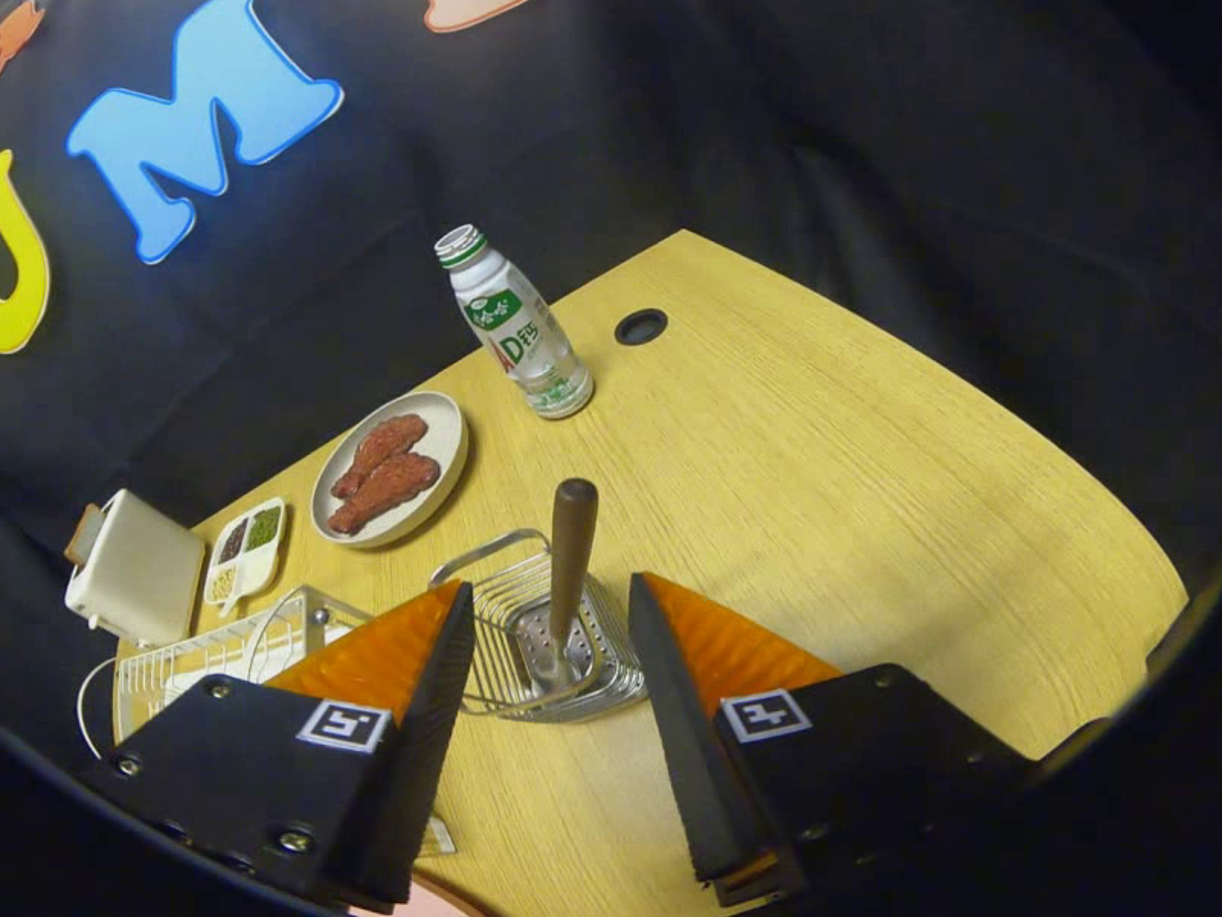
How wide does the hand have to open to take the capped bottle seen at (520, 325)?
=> Maybe 5.8 centimetres.
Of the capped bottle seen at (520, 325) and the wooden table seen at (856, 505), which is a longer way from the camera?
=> The farther one is the capped bottle.
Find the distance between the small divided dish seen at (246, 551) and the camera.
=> About 50.0 centimetres.
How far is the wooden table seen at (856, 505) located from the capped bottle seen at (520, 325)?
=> Roughly 27.1 centimetres in a straight line.
